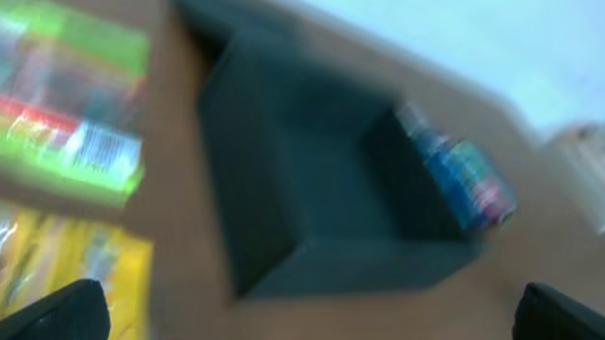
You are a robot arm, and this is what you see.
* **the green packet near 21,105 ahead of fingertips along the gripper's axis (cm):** 17.2
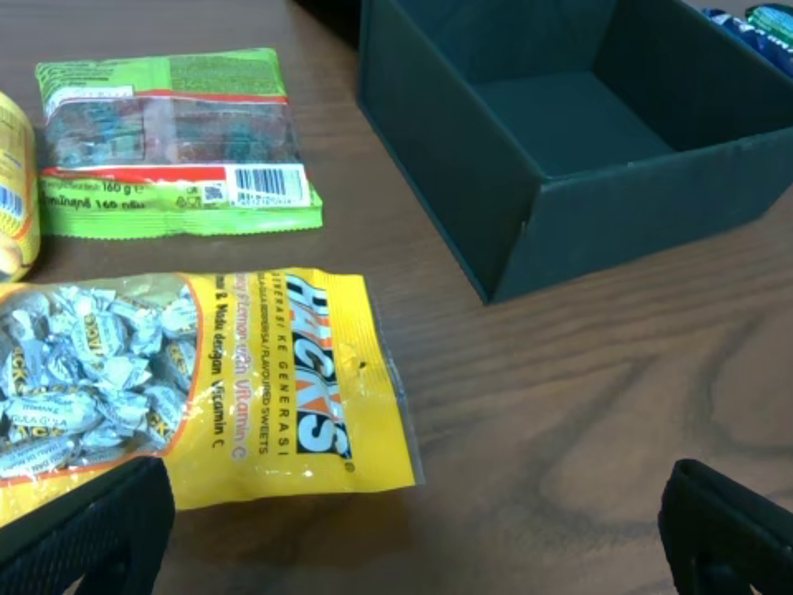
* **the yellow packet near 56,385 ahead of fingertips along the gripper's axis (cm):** 8.0
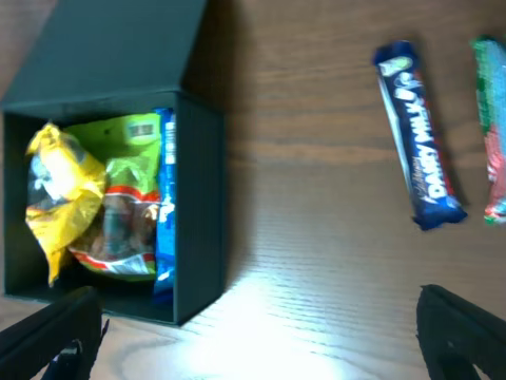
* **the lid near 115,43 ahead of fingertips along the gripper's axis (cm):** 25.5
